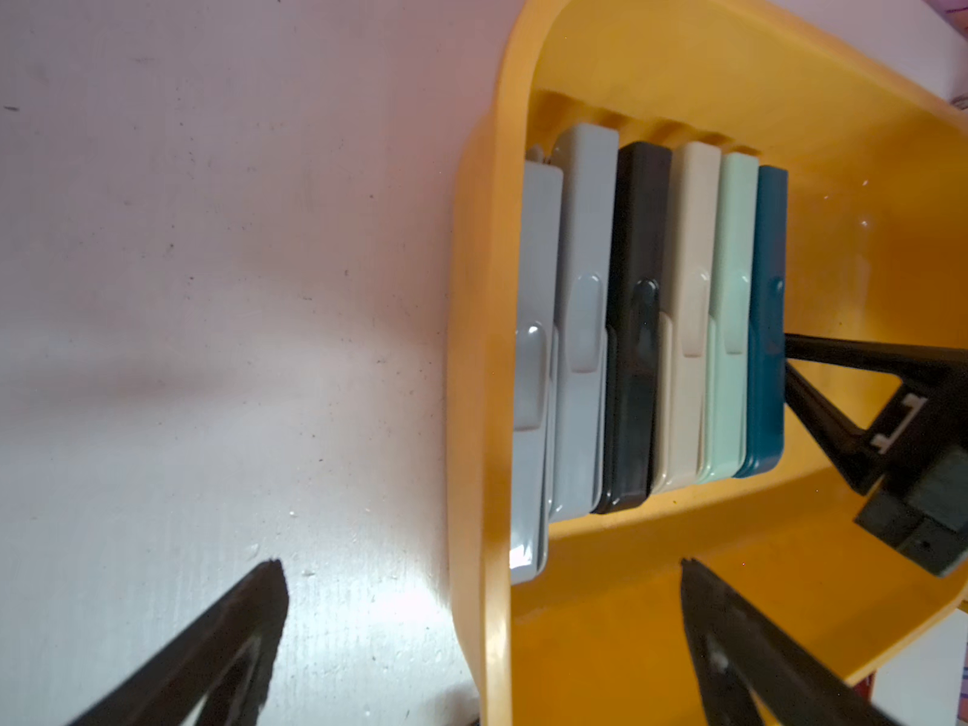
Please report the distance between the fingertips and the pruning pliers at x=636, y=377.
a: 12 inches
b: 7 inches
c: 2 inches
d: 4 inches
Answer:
d: 4 inches
